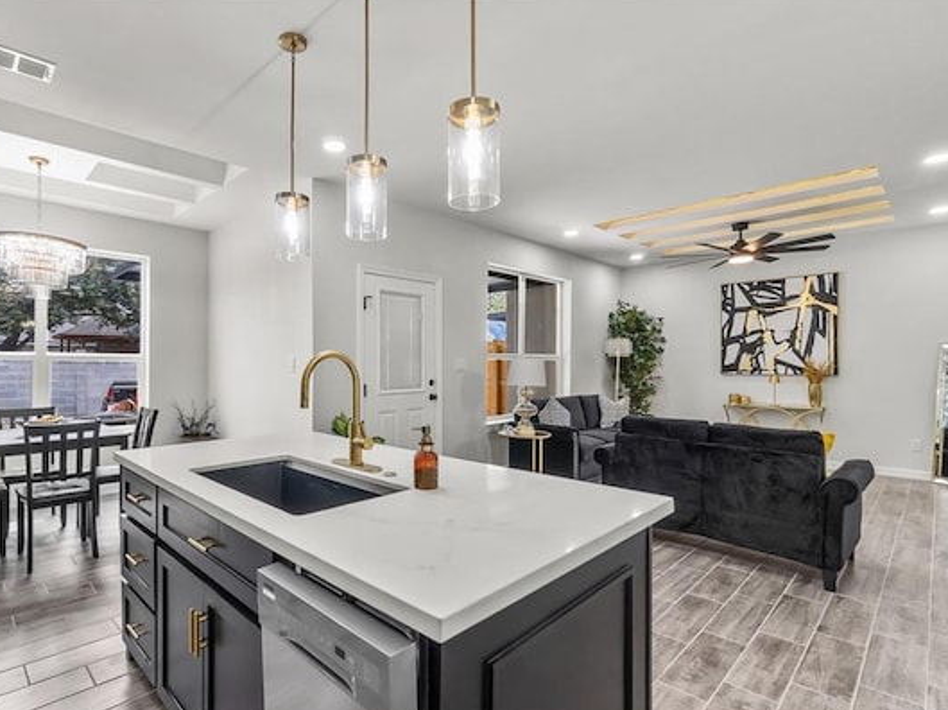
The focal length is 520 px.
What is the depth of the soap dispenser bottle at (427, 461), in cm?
157.1
